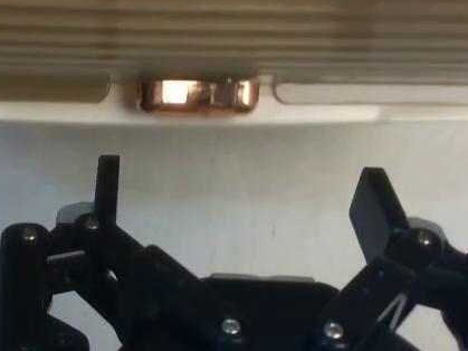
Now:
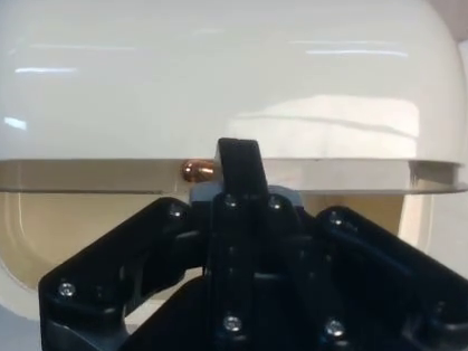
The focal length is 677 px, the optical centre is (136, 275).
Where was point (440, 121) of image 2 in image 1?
out of view
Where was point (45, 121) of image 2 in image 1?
out of view
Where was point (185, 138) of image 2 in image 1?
out of view
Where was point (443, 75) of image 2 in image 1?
out of view
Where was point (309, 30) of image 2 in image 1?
out of view
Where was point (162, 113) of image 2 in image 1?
out of view
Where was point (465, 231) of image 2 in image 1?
out of view
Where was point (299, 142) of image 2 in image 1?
out of view
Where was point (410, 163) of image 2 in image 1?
out of view
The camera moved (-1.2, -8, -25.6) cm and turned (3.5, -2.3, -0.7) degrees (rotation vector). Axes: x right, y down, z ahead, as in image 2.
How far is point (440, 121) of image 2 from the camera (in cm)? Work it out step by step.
Same point in image 1: out of view, so can't triangulate
Depth: about 37.2 cm
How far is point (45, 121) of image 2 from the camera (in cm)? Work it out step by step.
Same point in image 1: out of view, so can't triangulate
Depth: about 37.0 cm
